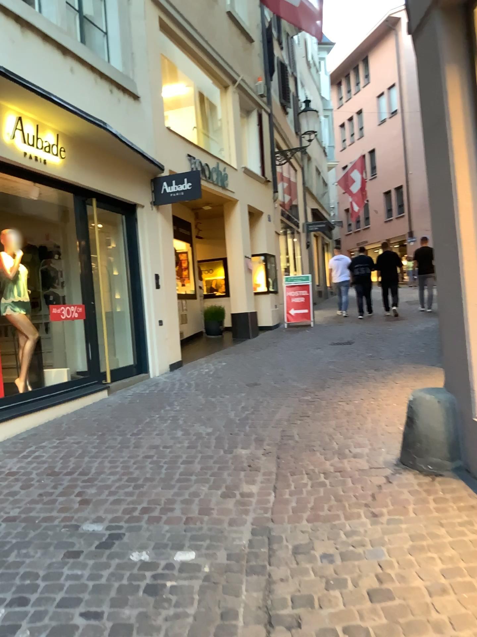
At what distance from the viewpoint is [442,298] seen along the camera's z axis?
125 inches

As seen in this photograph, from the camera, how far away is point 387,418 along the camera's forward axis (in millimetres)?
4172

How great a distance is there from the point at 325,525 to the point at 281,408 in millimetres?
2199

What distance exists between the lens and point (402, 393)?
4.84 m

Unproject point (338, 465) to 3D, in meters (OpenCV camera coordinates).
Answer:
(0.63, 0.97, 3.35)

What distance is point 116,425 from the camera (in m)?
4.57

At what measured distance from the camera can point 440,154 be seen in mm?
2980

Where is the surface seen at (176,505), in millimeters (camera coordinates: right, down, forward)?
(-342, 1084, 2984)

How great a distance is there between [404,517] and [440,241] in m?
1.53

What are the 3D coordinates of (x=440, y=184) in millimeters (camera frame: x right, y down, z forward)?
(1142, -718, 3004)

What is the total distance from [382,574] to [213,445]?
1.93m

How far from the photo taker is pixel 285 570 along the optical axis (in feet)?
7.46

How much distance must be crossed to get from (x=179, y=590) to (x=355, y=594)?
0.70 m

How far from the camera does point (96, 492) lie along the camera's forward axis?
10.5ft

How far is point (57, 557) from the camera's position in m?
2.46

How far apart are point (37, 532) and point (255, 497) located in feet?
3.83

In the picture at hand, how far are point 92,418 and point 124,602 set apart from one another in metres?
2.91

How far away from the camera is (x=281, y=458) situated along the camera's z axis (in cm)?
358
